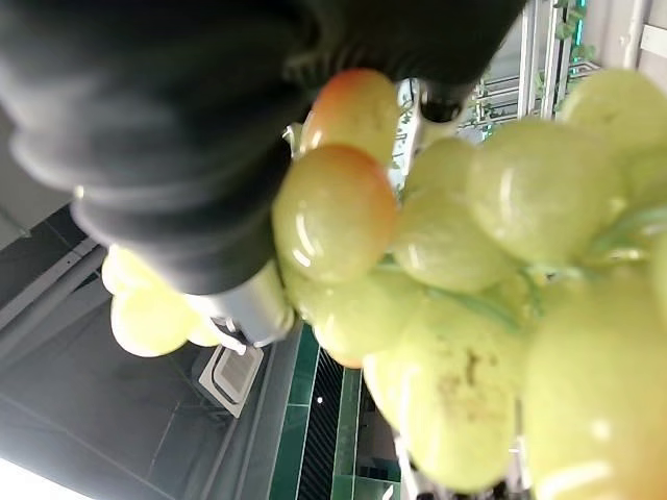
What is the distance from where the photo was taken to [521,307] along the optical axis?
68 mm

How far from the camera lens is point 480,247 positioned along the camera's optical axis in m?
0.07

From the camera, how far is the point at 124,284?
0.11 m

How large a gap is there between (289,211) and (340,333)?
3.2cm

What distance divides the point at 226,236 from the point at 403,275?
0.04 m

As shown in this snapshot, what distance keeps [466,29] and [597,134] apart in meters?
0.04

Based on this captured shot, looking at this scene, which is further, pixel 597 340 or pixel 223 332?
pixel 223 332

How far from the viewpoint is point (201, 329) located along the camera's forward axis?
0.358 ft

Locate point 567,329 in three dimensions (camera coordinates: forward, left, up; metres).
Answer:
(0.064, -0.048, -0.012)

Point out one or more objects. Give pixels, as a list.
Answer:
- grapes (489,282)

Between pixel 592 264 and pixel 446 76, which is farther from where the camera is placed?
pixel 446 76

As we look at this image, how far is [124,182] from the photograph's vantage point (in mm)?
57

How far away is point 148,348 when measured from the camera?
11.2 cm

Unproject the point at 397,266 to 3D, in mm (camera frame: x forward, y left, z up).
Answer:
(75, -18, 0)

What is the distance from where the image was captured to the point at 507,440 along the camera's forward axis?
0.08 metres

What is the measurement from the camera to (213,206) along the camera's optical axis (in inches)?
2.51

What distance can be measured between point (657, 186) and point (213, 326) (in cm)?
9.8
